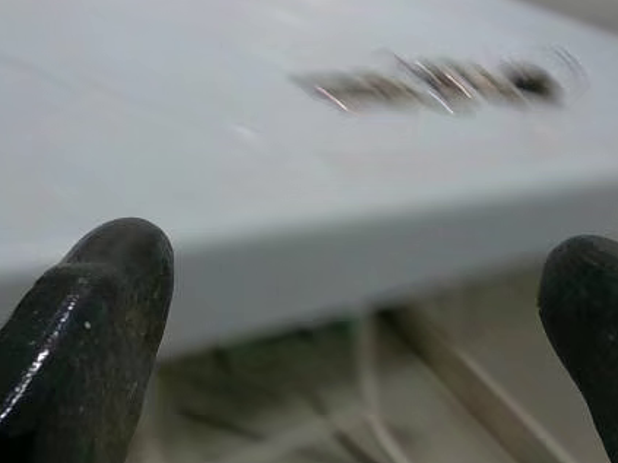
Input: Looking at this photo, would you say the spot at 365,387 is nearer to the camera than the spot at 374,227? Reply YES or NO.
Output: NO.
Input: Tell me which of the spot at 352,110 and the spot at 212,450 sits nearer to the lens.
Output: The spot at 352,110 is in front.
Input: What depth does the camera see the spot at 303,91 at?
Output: Close to 32.9 cm.
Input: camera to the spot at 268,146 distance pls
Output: It's 26.2 cm away.
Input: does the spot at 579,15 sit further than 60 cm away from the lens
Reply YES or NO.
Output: YES.
